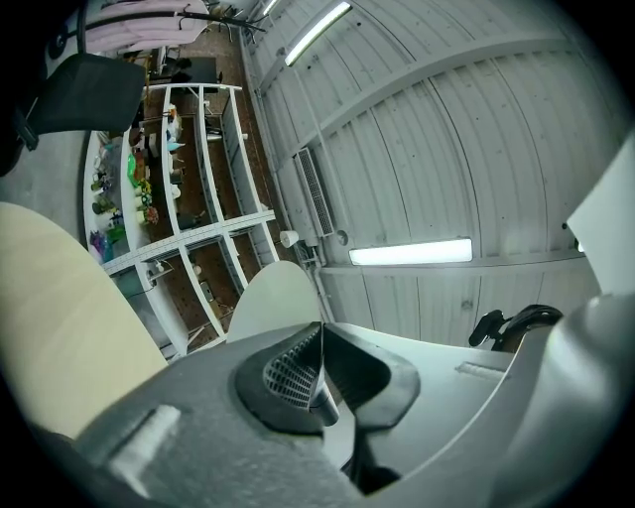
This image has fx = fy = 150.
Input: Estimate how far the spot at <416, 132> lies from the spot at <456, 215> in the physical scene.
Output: 0.89 m
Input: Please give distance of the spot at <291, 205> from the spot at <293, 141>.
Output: 1.17 m
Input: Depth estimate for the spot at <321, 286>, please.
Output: 2.26 m
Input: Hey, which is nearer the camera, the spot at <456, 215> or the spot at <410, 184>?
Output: The spot at <456, 215>
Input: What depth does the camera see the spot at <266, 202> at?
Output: 2.19 m
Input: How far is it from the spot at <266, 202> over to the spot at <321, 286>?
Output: 1.55 m
